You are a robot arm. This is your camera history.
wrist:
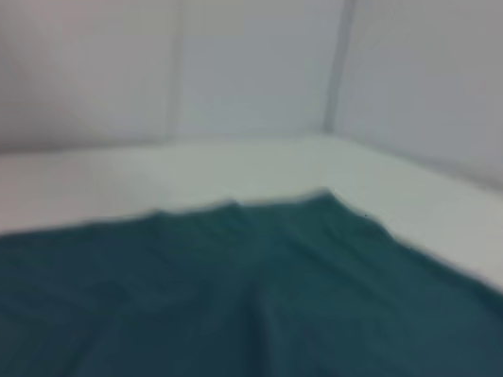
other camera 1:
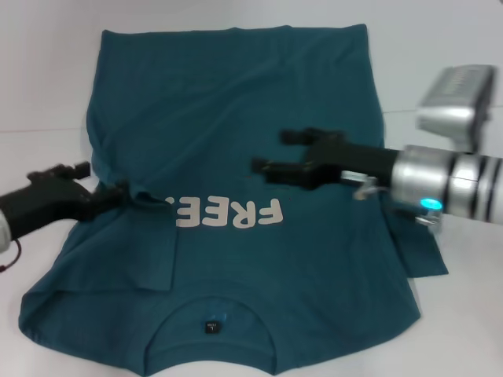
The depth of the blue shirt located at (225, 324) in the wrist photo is 47.2 cm.
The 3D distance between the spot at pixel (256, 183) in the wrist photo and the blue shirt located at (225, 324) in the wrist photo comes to 38.7 cm.
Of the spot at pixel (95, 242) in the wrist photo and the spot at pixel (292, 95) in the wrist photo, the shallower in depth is the spot at pixel (95, 242) in the wrist photo.
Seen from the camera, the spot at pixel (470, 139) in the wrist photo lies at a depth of 98.9 cm.
